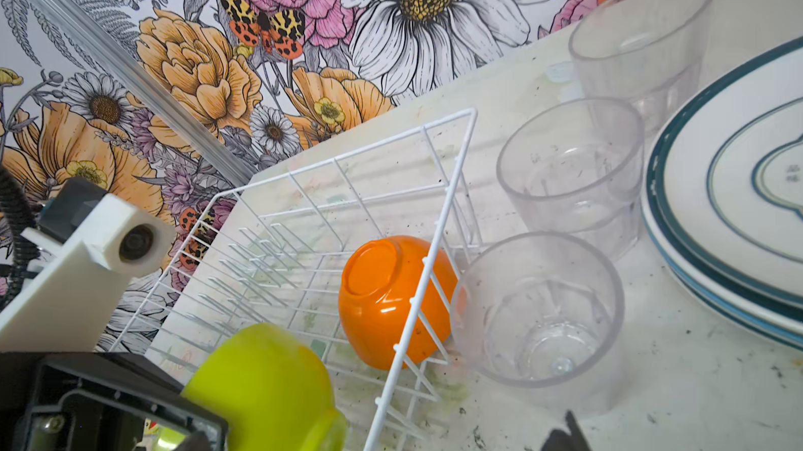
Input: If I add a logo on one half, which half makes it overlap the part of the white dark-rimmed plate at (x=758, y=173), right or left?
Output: right
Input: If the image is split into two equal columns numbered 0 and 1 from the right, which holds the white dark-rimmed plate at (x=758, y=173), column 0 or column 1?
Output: column 0
